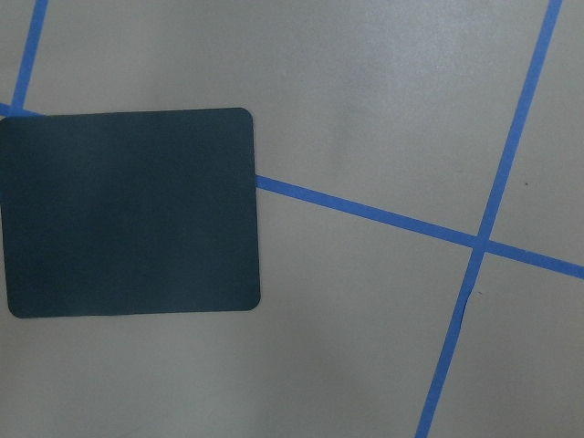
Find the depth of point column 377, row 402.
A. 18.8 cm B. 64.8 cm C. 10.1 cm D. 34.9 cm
D. 34.9 cm
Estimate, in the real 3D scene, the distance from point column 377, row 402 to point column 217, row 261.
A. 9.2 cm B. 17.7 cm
B. 17.7 cm
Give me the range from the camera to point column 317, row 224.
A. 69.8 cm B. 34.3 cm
B. 34.3 cm
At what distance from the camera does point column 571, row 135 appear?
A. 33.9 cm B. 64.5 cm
A. 33.9 cm
